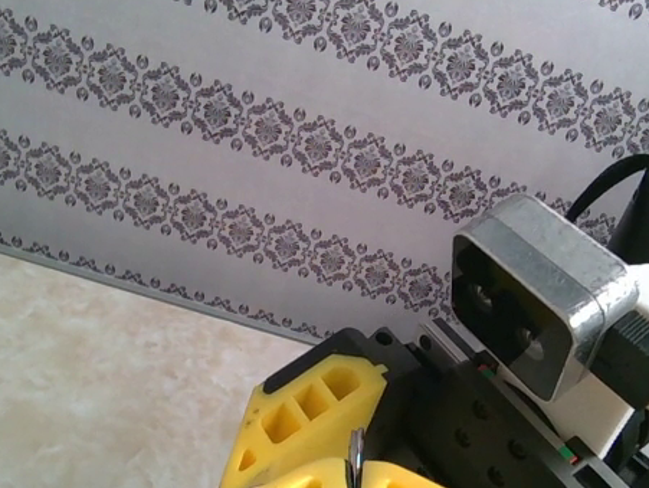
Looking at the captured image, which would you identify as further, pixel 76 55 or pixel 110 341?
pixel 76 55

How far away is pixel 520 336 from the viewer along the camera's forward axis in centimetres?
14.3

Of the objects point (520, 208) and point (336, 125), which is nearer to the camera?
point (520, 208)

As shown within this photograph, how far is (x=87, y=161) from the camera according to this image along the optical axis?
689 millimetres

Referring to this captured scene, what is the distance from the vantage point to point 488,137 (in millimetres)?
643

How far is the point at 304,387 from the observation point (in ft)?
0.58

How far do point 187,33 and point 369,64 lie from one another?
195 mm

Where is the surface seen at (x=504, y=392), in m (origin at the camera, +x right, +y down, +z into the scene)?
(0.058, 0.048, 0.177)

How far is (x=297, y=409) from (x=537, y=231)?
89 mm

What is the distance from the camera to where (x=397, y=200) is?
0.68m

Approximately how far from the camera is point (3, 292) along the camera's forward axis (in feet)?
1.92

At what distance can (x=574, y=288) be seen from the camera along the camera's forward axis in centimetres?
12.5

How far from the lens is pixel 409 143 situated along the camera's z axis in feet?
2.14

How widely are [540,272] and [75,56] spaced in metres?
0.64

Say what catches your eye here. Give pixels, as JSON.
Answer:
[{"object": "keyring", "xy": [351, 467]}]

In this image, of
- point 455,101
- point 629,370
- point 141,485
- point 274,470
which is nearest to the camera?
point 629,370

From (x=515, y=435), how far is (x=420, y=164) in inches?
20.57

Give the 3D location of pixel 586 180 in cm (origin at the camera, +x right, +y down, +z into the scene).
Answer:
(30.7, -7.4, 65.4)
